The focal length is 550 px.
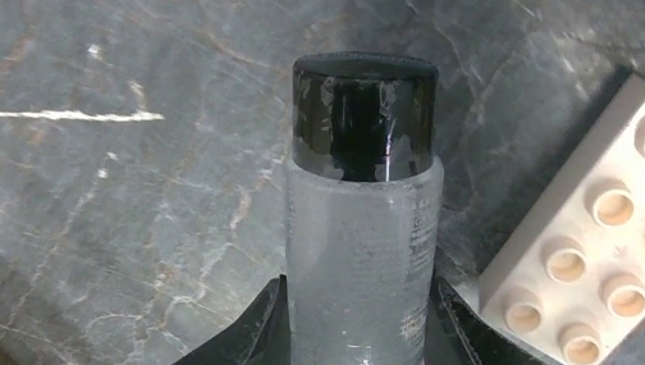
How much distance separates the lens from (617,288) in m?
0.11

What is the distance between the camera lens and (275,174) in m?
0.15

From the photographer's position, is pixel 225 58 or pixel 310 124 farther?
pixel 225 58

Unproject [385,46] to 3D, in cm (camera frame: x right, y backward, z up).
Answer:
(1.5, -13.4, 3.2)

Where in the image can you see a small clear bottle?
[364, 213]

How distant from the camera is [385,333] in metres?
0.12

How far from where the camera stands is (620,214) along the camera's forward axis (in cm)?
11.2

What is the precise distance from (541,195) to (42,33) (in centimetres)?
13.8

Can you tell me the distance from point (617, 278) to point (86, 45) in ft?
0.48

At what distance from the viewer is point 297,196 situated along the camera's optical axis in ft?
0.37

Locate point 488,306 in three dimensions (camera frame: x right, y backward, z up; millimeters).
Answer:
(40, -128, -30)

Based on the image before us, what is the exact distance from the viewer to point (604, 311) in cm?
12.0

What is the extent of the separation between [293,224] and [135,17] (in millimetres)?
73

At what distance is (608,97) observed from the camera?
0.406 ft

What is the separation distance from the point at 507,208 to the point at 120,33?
0.11 m

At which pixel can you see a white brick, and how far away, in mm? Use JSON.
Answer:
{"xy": [627, 245], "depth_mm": 113}

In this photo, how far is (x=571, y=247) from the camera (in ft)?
0.38

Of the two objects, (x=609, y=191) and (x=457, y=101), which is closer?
(x=609, y=191)

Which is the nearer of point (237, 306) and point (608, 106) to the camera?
point (608, 106)
